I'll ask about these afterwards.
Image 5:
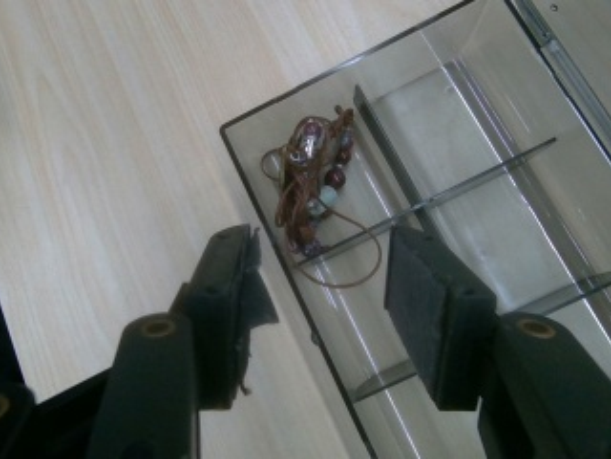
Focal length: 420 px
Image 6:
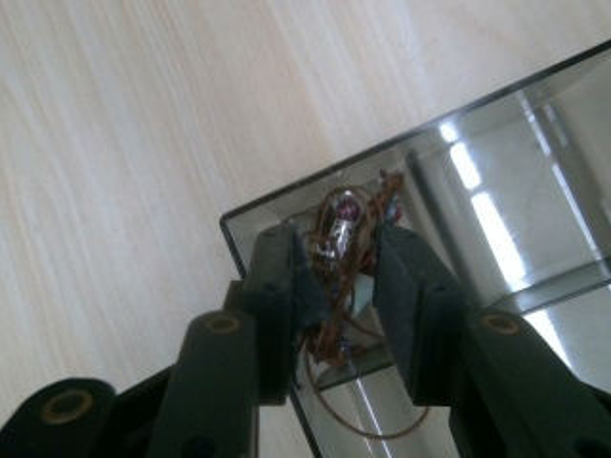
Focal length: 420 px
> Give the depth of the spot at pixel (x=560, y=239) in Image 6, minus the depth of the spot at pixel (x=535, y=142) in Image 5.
-0.046 m
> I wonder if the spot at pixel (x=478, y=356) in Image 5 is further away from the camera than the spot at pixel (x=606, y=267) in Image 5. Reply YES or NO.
NO
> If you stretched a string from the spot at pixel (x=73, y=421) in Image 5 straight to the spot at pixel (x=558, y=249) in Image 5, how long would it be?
0.198 m
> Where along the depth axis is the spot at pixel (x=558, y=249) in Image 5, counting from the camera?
0.191 m
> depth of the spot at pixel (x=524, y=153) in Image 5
0.182 m
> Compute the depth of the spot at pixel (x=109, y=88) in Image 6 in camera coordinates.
0.175 m
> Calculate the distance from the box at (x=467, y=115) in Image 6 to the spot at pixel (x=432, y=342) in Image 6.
0.072 m
